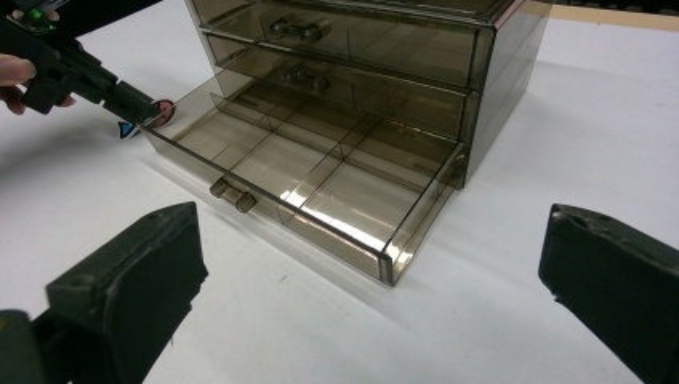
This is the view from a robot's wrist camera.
1. the depth at the surface at 590,173?
A) 218 mm B) 454 mm
A
2. Which is the more distant of the surface at 53,183 and the surface at 638,130?
A) the surface at 638,130 B) the surface at 53,183
B
3. Tell me how far it is between the surface at 590,173 and the surface at 638,130.
A) 18 mm B) 27 mm C) 40 mm D) 61 mm
D
4. Of the surface at 149,178 and the surface at 508,253, which one is farther from the camera?
A) the surface at 508,253 B) the surface at 149,178
B
